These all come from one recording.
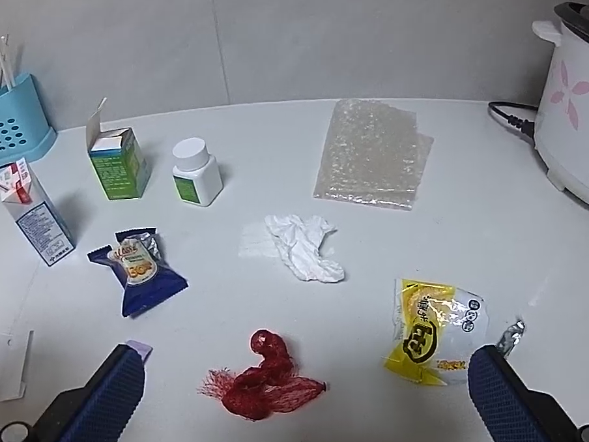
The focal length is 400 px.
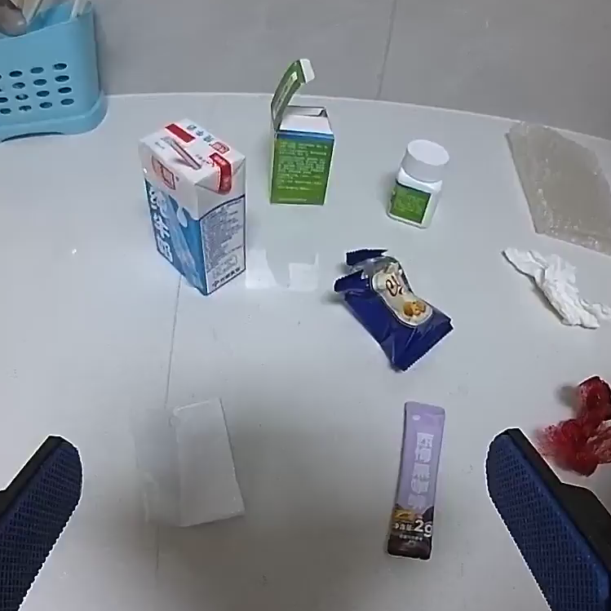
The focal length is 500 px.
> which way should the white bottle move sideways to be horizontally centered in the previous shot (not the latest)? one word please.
right
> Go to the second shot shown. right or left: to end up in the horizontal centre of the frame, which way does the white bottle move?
left
